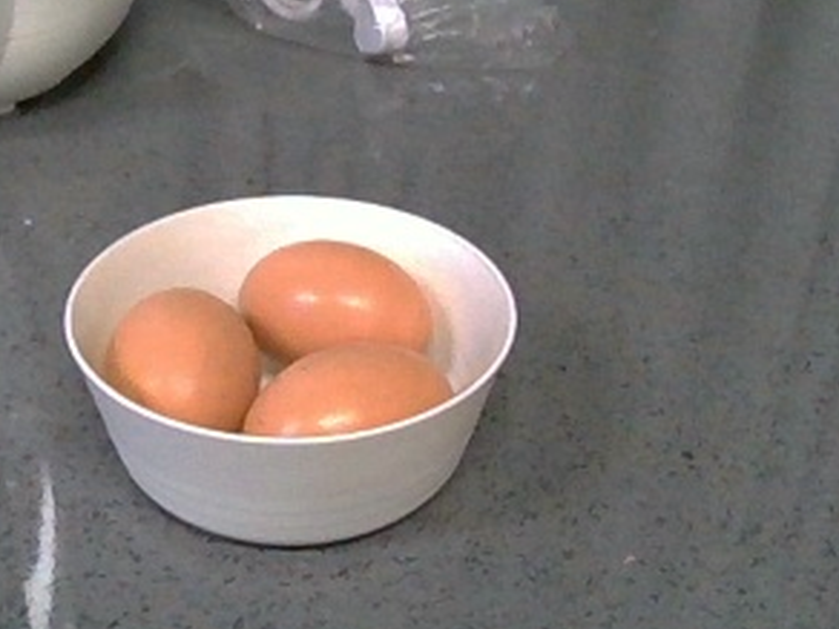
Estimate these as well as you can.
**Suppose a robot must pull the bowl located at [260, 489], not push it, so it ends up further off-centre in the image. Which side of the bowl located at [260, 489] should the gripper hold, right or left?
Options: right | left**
left

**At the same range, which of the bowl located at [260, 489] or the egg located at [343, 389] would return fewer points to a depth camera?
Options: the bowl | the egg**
the egg

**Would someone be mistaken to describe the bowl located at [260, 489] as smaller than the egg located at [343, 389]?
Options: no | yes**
yes

